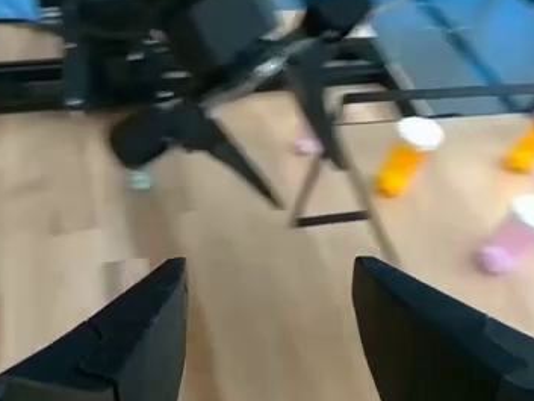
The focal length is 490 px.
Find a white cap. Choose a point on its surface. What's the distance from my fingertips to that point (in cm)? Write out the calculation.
Where the fingertips would meet: pixel (278, 274), depth: about 10.9 cm
White cap: pixel (419, 130), depth: about 34.8 cm
Ahead = object depth - fingertip depth = 34.8 - 10.9 = 23.9 cm
Right of the fingertips: about 12.4 cm
Down from the fingertips: about -6.2 cm
Total distance = sqrt(ahead^2 + right^2 + down^2) = sqrt(23.9^2 + 12.4^2 + (-6.2)^2) = 27.6 cm
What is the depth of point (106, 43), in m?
0.554
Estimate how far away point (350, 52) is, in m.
0.698
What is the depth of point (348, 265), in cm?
50.3
